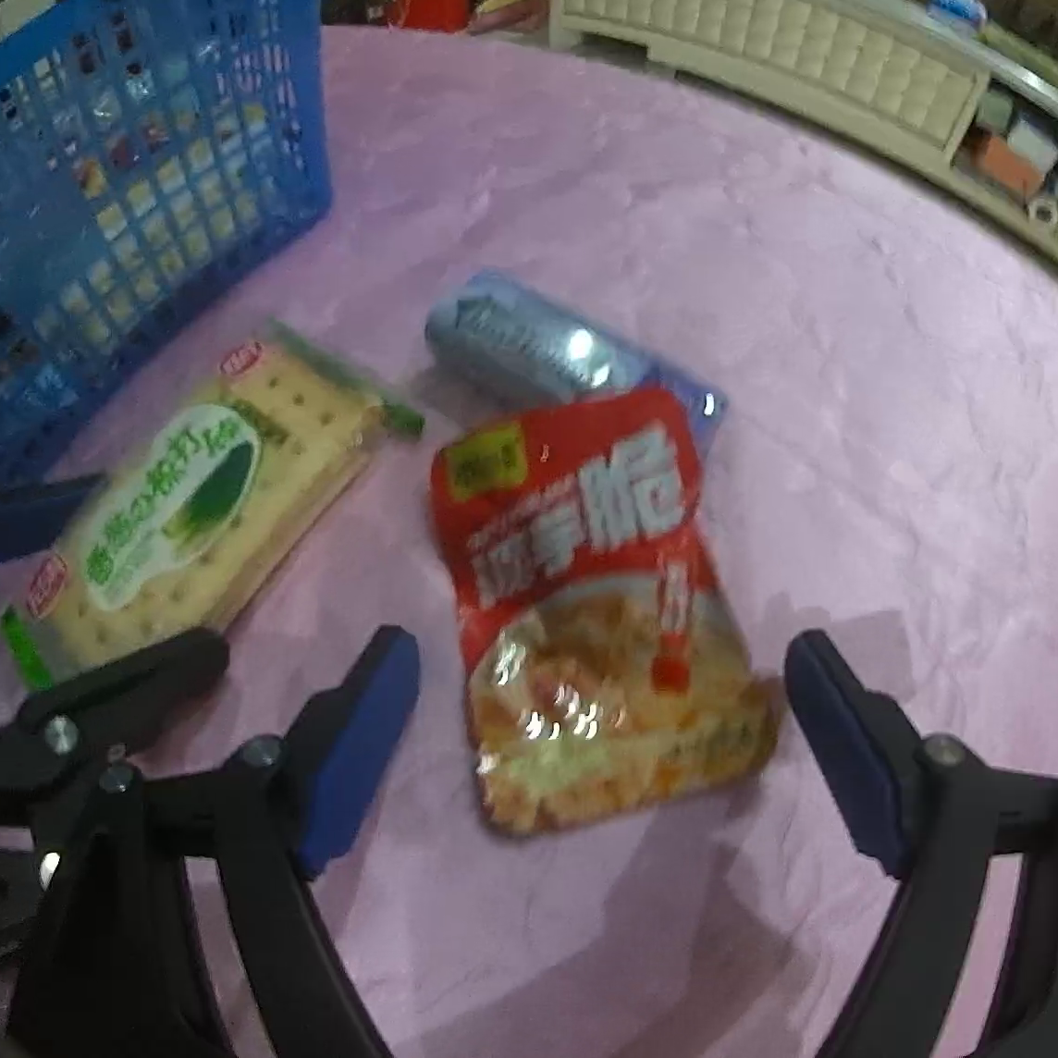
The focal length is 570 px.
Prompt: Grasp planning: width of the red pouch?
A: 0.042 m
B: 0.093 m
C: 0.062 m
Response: C

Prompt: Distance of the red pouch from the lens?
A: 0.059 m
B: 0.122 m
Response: B

